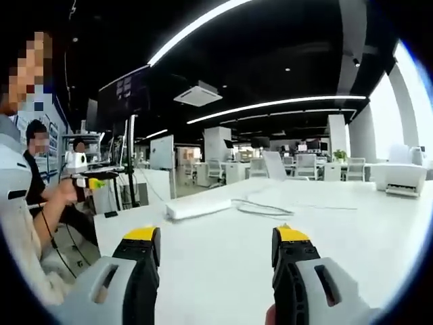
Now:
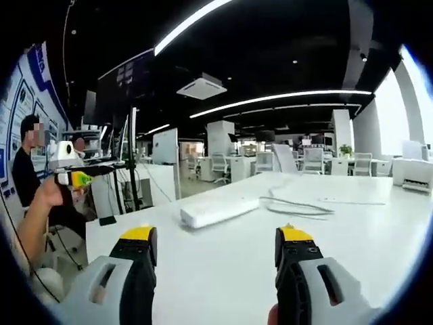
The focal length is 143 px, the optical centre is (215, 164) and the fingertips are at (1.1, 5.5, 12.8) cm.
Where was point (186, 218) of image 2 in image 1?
[169, 212]
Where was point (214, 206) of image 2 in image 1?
[197, 204]
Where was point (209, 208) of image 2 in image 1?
[192, 206]
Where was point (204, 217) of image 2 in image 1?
[185, 211]
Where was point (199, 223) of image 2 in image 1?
[178, 215]
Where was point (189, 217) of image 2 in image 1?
[171, 210]
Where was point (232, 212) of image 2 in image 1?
[206, 209]
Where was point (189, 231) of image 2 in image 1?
[173, 223]
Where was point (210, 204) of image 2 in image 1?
[195, 202]
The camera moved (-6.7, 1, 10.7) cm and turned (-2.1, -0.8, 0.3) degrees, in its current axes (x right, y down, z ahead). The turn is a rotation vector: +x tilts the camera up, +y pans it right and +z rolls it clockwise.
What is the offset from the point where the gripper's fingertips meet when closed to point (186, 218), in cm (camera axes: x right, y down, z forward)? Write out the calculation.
Same point in image 1: (169, 212)
Lens distortion: too large to triangulate
Estimated depth ≈ 29.8 cm
Right of the camera ≈ -6.6 cm
Down from the camera ≈ 11.9 cm
Offset = (right, down, depth) − fingertips = (-6.6, 11.9, 29.8) − (1.1, 5.5, 12.8) = (-7.7, 6.4, 17.0) cm
Between the fingers? no
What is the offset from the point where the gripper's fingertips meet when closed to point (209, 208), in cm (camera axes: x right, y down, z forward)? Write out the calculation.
Same point in image 1: (192, 206)
Lens distortion: too large to triangulate
Estimated depth ≈ 33.0 cm
Right of the camera ≈ -1.6 cm
Down from the camera ≈ 10.5 cm
Offset = (right, down, depth) − fingertips = (-1.6, 10.5, 33.0) − (1.1, 5.5, 12.8) = (-2.7, 5.0, 20.2) cm
Between the fingers? no
